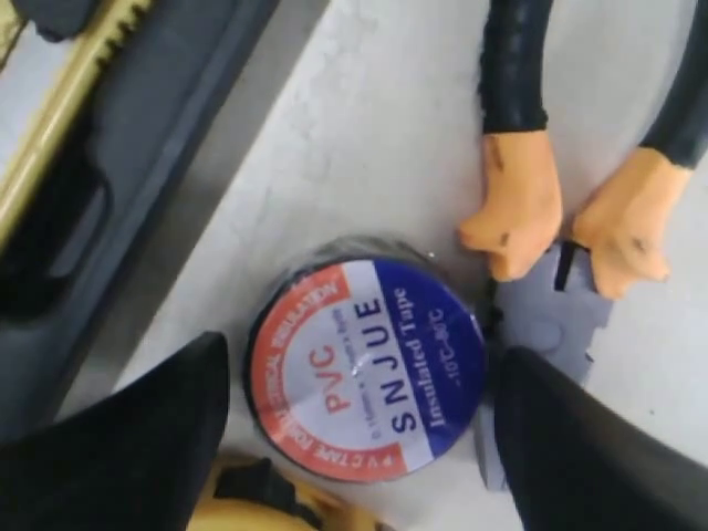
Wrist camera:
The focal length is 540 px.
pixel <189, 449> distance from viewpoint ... 4 inches
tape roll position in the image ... <332, 382>
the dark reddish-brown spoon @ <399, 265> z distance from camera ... No dark reddish-brown spoon in this image
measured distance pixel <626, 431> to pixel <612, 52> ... 3 inches
